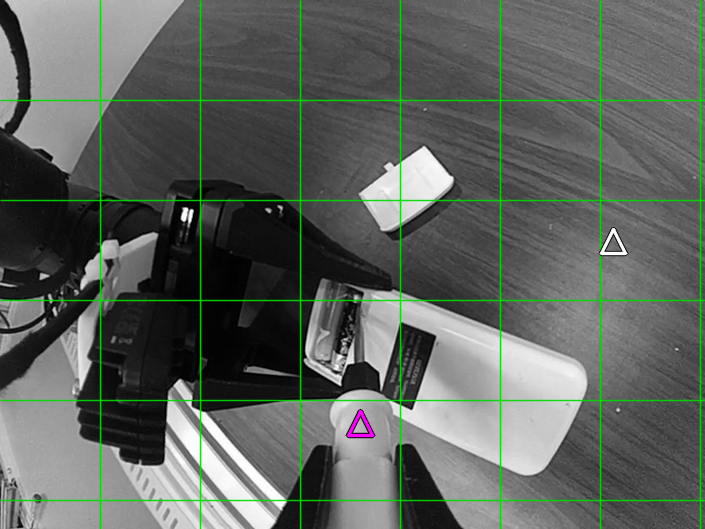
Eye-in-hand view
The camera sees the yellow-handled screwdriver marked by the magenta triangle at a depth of 9 centimetres.
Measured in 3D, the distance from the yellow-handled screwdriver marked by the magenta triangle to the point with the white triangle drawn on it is 15 centimetres.
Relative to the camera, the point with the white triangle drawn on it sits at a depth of 16 centimetres.
